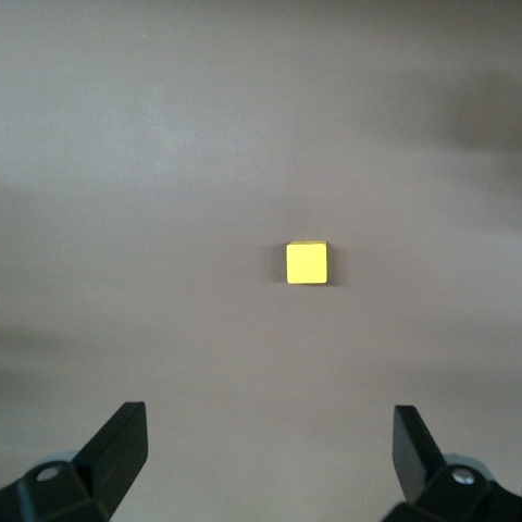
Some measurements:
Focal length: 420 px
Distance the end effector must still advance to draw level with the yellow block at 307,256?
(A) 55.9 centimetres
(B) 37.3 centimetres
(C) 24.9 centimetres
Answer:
B
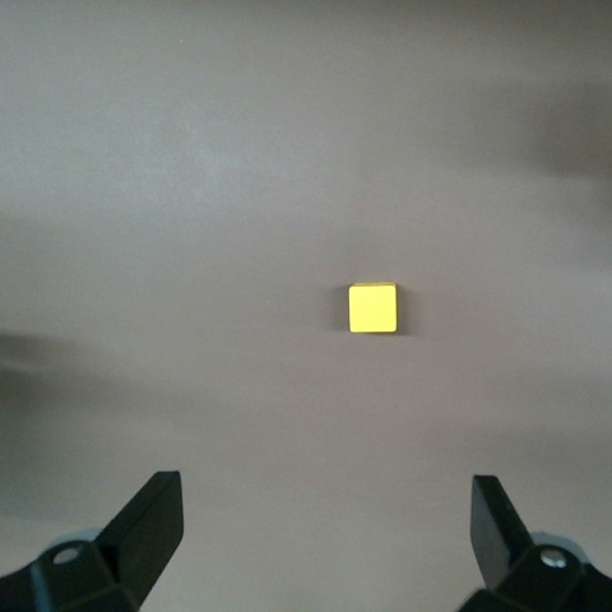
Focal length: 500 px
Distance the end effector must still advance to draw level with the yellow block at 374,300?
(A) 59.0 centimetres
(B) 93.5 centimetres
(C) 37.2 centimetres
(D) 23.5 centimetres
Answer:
C
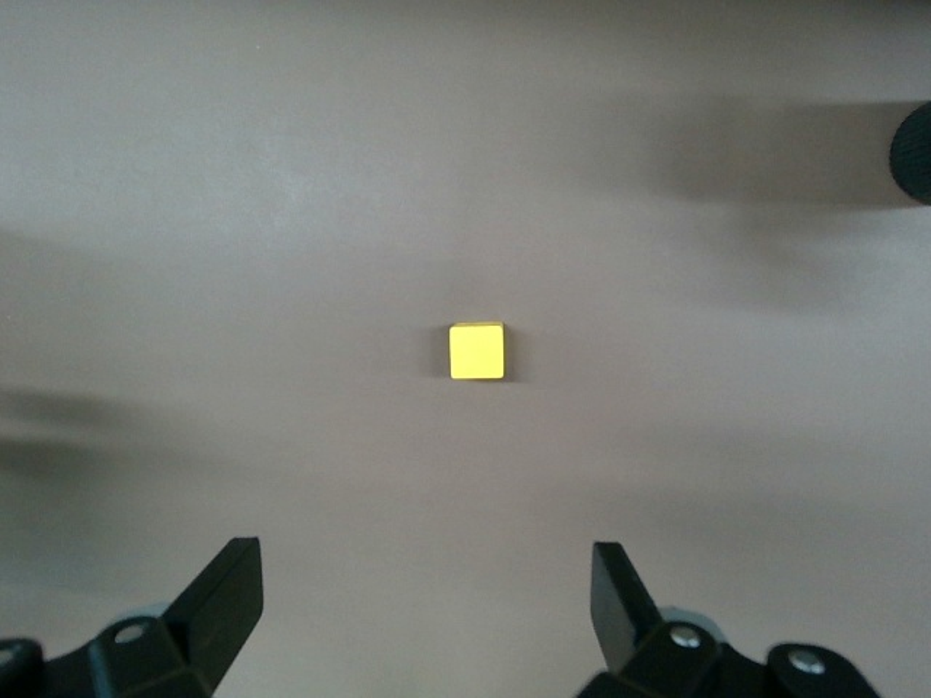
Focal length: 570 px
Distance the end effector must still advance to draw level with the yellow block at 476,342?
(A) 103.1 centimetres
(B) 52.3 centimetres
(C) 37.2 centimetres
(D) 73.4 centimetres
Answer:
C
